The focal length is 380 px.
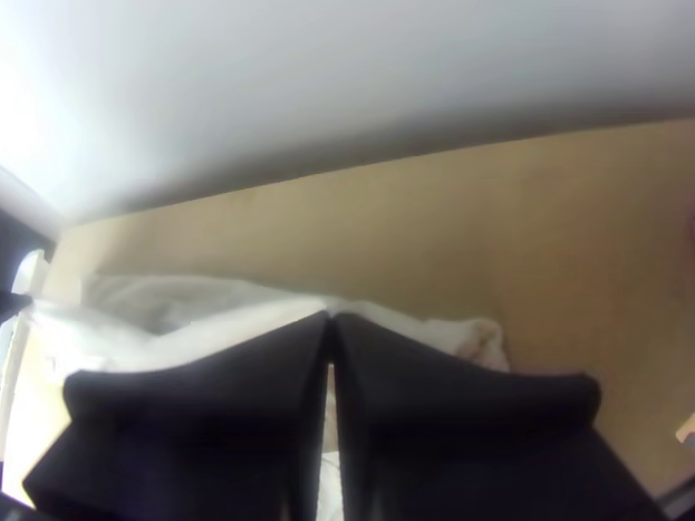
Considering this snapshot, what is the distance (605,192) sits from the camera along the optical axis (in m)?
0.232

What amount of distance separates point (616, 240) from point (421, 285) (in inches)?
5.80

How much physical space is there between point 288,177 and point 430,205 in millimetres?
325

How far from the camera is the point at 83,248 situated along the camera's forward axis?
58.5 centimetres

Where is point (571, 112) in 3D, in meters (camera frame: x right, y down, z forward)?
(0.259, -0.162, 0.359)

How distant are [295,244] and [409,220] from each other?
109 mm

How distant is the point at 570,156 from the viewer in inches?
10.06

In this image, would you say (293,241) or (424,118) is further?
(424,118)

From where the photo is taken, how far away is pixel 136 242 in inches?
19.25

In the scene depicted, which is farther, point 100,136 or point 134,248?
point 100,136

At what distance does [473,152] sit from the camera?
301 mm

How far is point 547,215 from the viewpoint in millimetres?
250

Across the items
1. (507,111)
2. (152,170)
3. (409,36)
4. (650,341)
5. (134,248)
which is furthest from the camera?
(152,170)

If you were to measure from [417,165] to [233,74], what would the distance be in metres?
0.249

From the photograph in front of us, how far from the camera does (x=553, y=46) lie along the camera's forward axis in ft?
0.957

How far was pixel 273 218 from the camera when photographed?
376 mm

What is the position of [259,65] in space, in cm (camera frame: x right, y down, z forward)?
(-9.8, -21.6, 38.0)

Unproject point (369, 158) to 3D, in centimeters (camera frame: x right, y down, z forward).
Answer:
(3.1, -13.6, 50.3)

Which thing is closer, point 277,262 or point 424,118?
point 277,262

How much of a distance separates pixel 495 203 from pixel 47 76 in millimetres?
653

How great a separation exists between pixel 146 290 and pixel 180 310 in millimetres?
78

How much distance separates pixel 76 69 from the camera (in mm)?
403

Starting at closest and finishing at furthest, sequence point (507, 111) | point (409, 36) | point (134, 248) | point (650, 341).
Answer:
1. point (650, 341)
2. point (409, 36)
3. point (507, 111)
4. point (134, 248)
